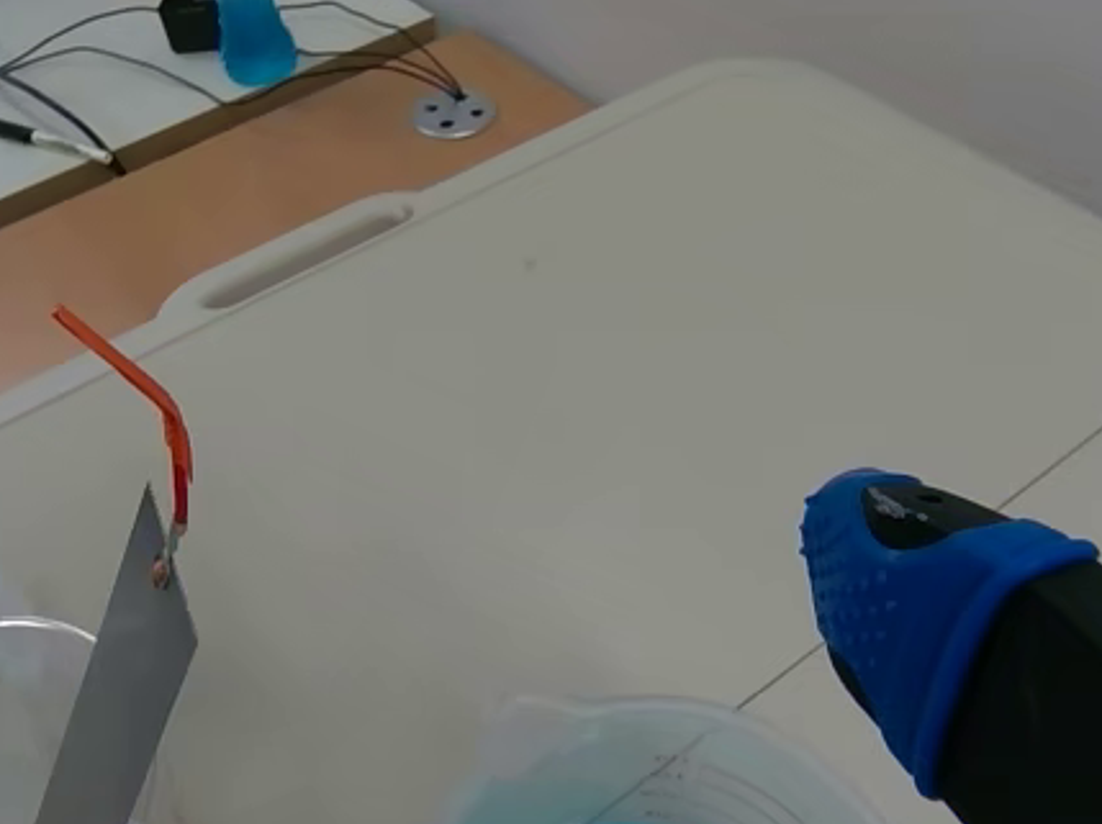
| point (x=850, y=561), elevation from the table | 18.9 centimeters |
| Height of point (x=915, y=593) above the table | 19.6 centimeters |
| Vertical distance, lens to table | 27.9 centimeters |
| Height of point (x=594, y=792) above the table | 5.2 centimeters |
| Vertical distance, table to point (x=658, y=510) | 0.0 centimeters |
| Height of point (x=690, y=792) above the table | 5.5 centimeters |
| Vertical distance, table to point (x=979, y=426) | 0.0 centimeters |
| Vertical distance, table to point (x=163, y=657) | 11.5 centimeters |
